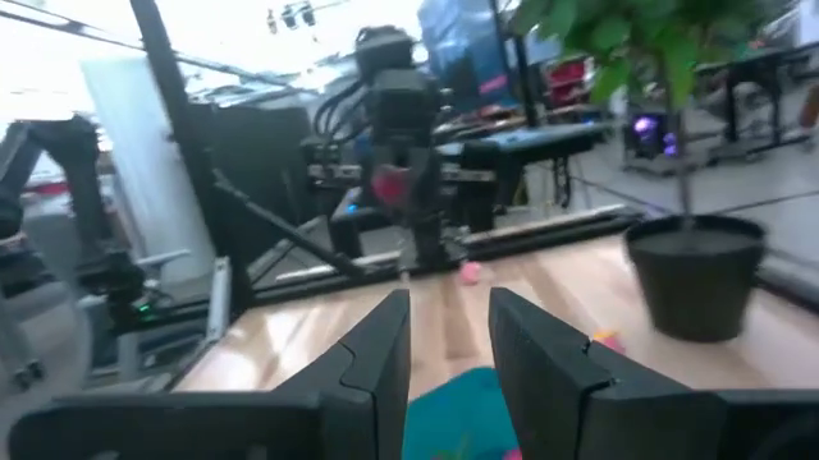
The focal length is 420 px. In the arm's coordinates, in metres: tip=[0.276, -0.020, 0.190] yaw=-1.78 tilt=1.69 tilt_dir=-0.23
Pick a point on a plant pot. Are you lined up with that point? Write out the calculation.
Plant pot: at (695, 266)
Going straight down, the gripper lands: below the image
Offset right in the image: about 0.227 m
Offset up in the image: about 0.249 m
Image right, in the arm's axes = (cos(yaw), sin(yaw)) = (cos(-1.78), sin(-1.78)) = (-0.208, -0.978)
Image up, in the arm's axes = (-sin(yaw), cos(yaw)) = (0.978, -0.208)
Move = offset right * image right + offset up * image up = 0.227 * (-0.208, -0.978) + 0.249 * (0.978, -0.208) = (0.196, -0.274) m
Target = tip + move = (0.276, -0.020) + (0.196, -0.274) = (0.472, -0.294) m
Distance to move = sqrt(0.196^2 + (-0.274)^2) = 0.337 m
Lined up (within 0.02 m)? 0.337 >= 0.02, so no
